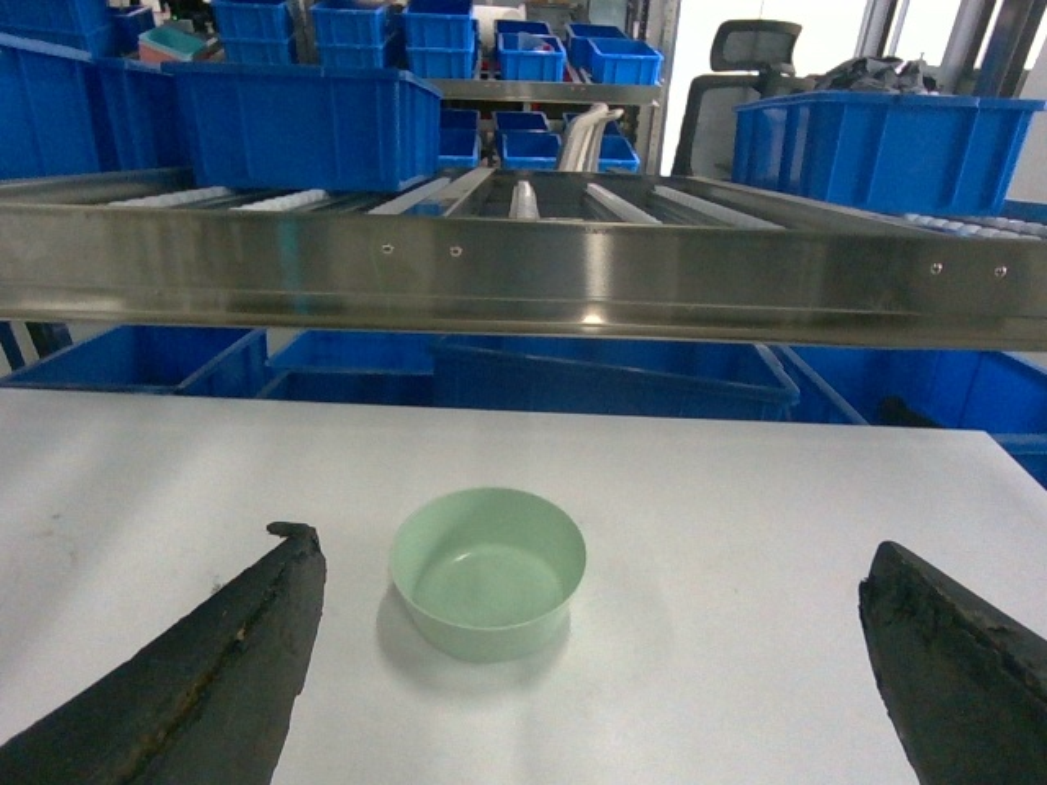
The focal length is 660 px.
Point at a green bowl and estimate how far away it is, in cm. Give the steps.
Location: (488, 560)
Edges: (391, 574), (581, 574)
Size in pixels = 581 − 391 = 190 px
Actual size ≈ 11.8 cm
Distance = focal length × actual size ÷ size in pixels = 660 × 11.8 ÷ 190 = 41.0 cm
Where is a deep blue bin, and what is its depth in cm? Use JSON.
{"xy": [270, 126], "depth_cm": 94.0}
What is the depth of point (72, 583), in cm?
41.8
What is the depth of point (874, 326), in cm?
58.6
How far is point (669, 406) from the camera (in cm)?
83.0
